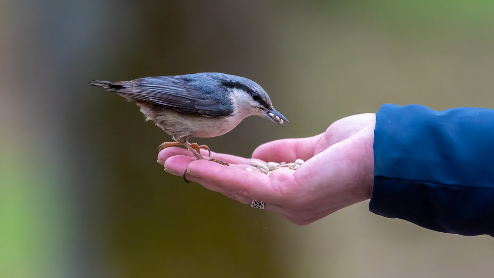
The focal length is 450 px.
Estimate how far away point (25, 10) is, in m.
0.350
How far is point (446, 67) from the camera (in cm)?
40.8
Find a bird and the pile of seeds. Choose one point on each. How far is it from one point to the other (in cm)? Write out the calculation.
Bird: pixel (196, 105), depth ≈ 28.5 cm
Pile of seeds: pixel (273, 166), depth ≈ 30.7 cm
Offset in the image plane ≈ 6.4 cm
Depth offset = 30.7 - 28.5 = 2.2 cm
Total distance = √(offset in the image plane² + depth offset²) = √(6.4² + 2.2²) = 6.8 cm
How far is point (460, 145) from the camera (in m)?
0.219
